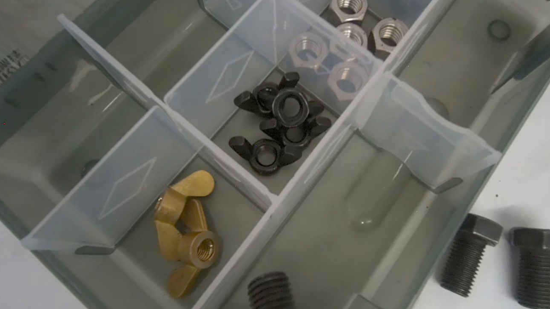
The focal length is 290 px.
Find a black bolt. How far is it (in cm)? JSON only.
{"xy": [480, 231], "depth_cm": 14.8}
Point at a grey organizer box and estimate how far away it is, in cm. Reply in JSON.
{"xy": [91, 109], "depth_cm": 17.1}
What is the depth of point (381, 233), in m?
0.169
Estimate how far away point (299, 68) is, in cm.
17.0
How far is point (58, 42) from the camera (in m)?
0.135
